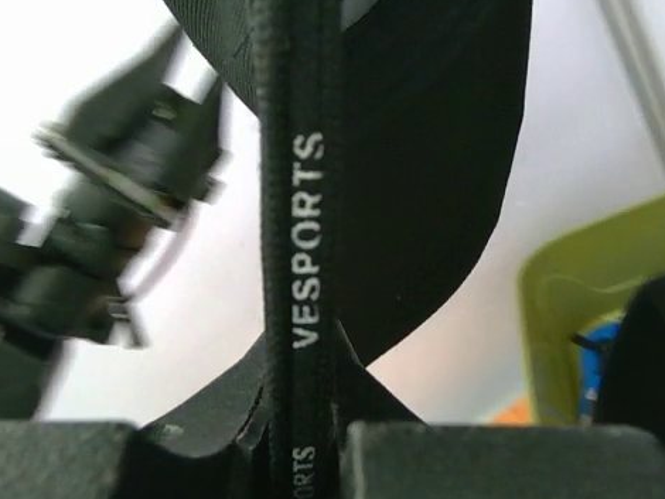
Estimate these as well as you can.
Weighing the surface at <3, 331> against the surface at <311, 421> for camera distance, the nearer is the surface at <311, 421>.
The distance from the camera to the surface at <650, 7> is 65.9 centimeters.
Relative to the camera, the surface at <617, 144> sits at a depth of 74.6 centimeters.
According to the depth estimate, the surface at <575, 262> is 71.7 centimeters from the camera.
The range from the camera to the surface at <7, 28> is 54.2 centimeters.
